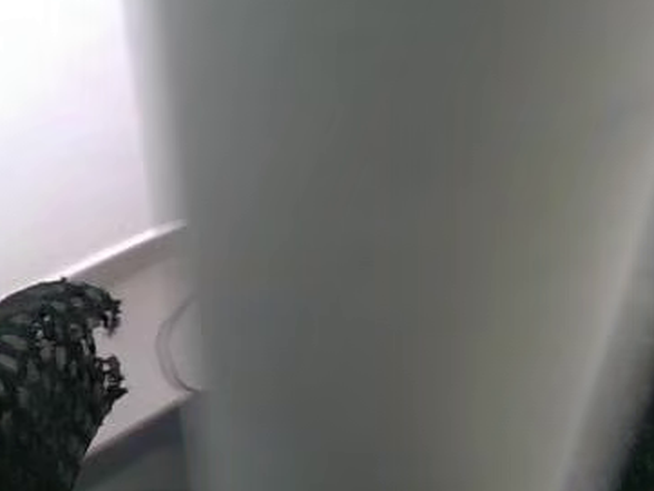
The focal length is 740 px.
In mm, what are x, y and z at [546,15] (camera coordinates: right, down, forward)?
(15, -16, 53)

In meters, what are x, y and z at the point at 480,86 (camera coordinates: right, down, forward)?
(0.011, -0.011, 0.055)

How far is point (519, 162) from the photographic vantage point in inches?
2.26

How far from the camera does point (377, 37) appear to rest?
0.180 ft

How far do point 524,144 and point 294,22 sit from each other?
0.064 feet

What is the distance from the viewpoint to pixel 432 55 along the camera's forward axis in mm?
54

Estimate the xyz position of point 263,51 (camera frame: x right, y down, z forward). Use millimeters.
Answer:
(-5, -15, 58)

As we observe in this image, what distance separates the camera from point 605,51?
55mm

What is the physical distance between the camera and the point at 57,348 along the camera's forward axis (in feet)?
0.26

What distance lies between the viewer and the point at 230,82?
0.199ft

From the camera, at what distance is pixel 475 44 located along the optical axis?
54mm

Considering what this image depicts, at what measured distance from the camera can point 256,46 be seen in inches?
2.30

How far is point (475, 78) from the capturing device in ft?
0.18
